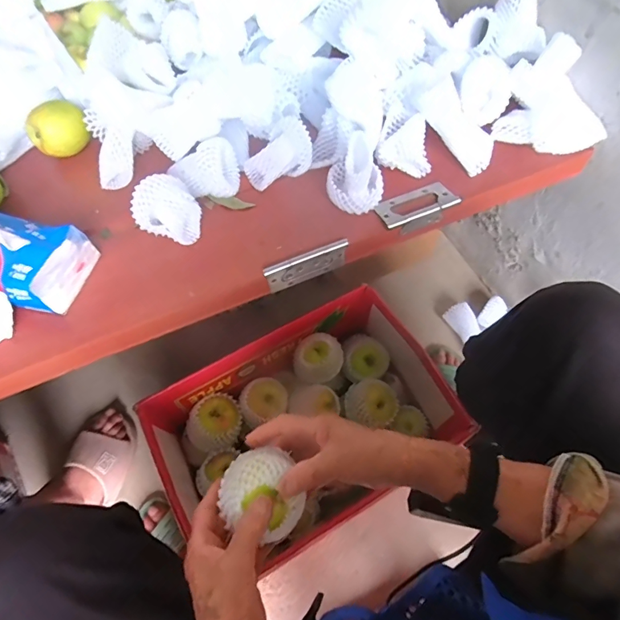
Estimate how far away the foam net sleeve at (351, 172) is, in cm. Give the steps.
Edges: (356, 130), (356, 214)
Real size ~ 9.8 cm
Apparent size = 214 - 130 = 84 px
Focal length ~ 420 px
Depth = focal length * real size / apparent size = 420 * 9.8 / 84 = 49.0 cm
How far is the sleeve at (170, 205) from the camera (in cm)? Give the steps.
Edges: (130, 209), (201, 209)
Real size ~ 8.1 cm
Apparent size = 201 - 130 = 71 px
Depth = focal length * real size / apparent size = 420 * 8.1 / 71 = 47.9 cm
